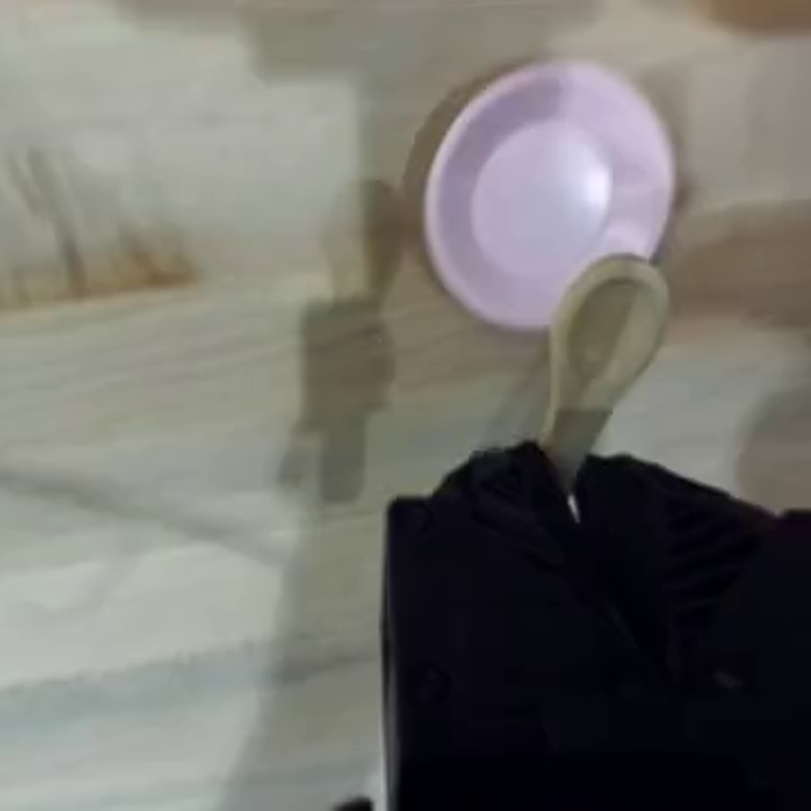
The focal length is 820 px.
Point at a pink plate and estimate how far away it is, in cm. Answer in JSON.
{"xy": [550, 176], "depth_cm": 25.8}
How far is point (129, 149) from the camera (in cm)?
24.4
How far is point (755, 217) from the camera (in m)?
0.28
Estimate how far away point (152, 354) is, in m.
0.27
